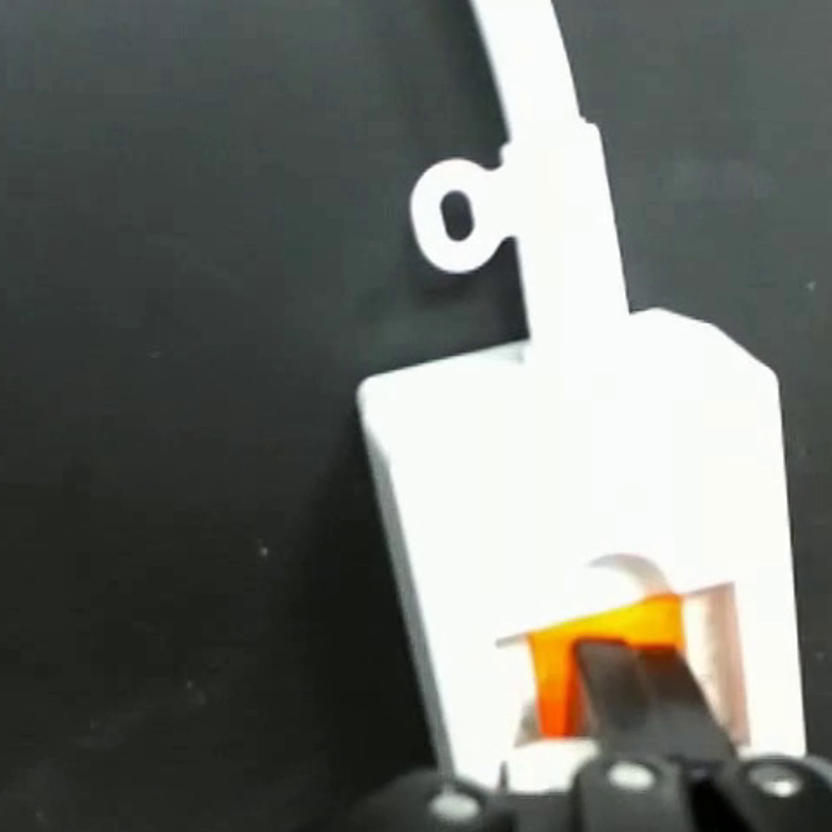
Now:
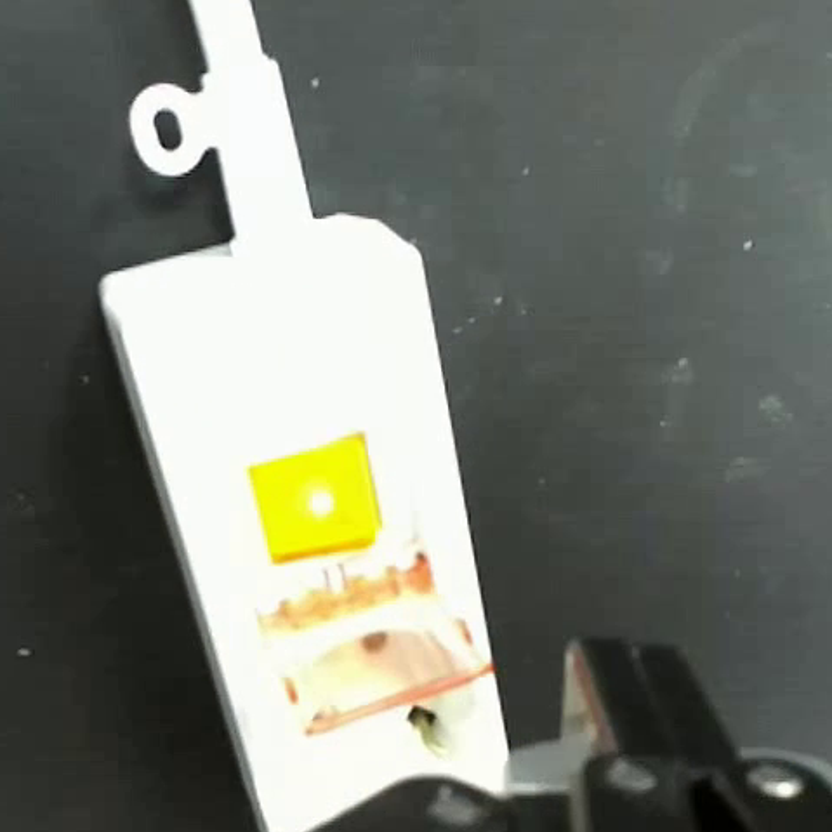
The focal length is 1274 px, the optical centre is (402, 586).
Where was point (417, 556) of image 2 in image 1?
hidden
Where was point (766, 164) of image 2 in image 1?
out of view
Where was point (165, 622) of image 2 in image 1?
hidden
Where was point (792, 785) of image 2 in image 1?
on the gripper
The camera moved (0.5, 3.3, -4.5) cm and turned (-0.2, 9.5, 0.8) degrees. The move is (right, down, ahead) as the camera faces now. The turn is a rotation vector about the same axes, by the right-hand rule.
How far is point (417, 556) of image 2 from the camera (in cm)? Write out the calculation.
Match in image 1: hidden, so can't triangulate
Depth by eye ~ 23.9 cm
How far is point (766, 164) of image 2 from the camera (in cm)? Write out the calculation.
Match in image 1: out of view, so can't triangulate
Depth by eye ~ 26.3 cm
